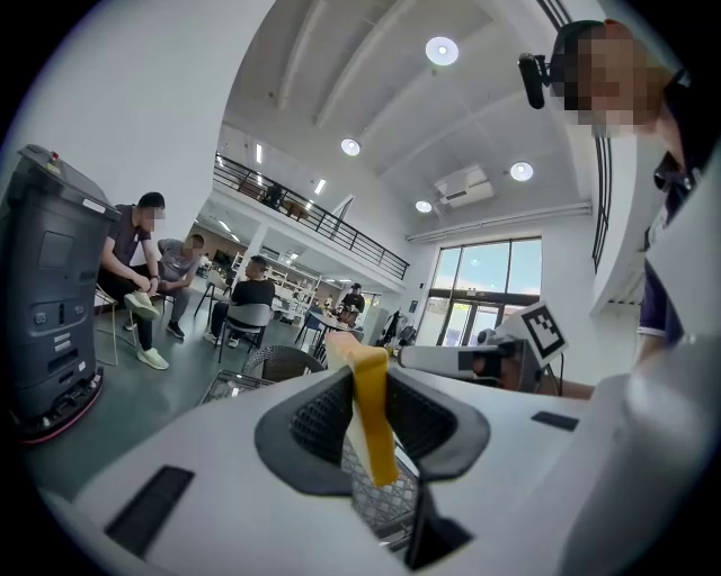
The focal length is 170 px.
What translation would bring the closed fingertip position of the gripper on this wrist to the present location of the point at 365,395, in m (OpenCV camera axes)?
(-0.006, 0.017, -0.011)

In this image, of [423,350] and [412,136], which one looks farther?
[412,136]

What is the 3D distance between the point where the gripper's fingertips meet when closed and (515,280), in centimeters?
531.0

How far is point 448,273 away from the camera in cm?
544.2

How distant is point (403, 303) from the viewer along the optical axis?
632.5 centimetres

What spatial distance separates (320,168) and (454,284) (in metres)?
5.977

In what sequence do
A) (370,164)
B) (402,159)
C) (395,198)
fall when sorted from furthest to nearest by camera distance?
(395,198) > (370,164) > (402,159)

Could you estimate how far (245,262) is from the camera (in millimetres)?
4093

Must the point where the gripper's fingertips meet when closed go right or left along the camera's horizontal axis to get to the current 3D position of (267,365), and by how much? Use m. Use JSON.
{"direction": "left", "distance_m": 0.558}

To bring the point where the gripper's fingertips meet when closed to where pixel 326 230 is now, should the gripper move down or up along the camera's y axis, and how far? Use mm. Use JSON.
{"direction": "up", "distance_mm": 1925}

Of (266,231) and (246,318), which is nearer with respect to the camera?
(246,318)

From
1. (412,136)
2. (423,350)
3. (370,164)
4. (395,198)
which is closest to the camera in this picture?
(423,350)

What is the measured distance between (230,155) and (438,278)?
33.537 feet

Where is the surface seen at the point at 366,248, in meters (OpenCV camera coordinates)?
(0.168, -1.430, 6.072)

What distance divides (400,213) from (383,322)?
14.823 feet

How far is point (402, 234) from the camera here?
688.6 centimetres

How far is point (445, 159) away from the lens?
400.3 cm

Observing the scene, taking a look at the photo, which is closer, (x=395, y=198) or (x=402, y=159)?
(x=402, y=159)

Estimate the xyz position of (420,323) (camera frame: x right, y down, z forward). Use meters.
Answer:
(2.039, 1.264, 5.658)

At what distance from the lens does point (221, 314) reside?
5.272 feet

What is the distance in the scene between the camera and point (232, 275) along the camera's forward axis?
6842 mm

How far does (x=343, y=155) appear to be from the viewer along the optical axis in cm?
512.8

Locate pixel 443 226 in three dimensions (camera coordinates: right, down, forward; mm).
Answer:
(2850, -2134, 5449)

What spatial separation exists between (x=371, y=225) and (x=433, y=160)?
3.098 metres

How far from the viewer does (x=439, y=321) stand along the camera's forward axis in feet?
16.770

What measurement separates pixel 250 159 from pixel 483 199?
9099 millimetres

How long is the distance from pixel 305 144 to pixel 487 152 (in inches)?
217.46
